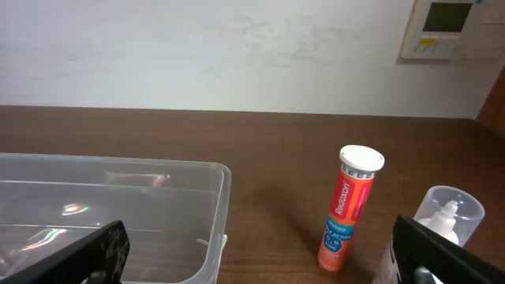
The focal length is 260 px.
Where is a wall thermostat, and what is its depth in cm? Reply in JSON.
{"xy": [446, 20], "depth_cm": 51.9}
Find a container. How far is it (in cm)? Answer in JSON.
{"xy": [67, 193], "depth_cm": 27.2}
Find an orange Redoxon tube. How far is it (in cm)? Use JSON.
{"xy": [361, 158], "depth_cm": 20.3}
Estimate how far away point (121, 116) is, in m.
0.585
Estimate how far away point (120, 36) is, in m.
0.541
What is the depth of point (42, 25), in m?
0.529
